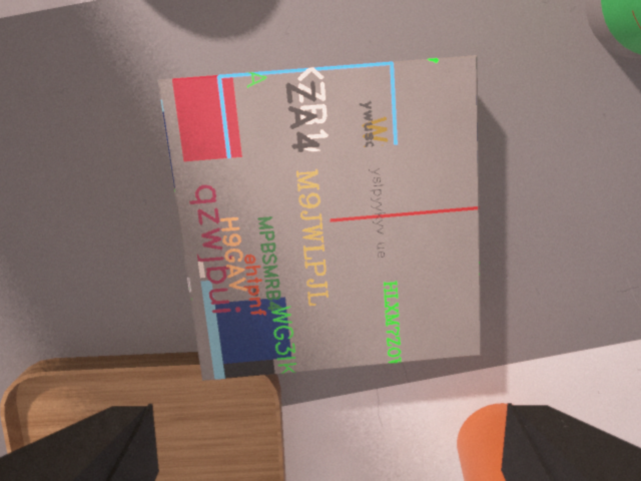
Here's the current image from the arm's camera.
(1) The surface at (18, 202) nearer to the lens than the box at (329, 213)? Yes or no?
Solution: No.
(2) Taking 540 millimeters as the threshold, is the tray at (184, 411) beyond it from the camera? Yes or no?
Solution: No.
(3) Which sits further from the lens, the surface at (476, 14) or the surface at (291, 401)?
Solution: The surface at (291, 401) is the more distant one.
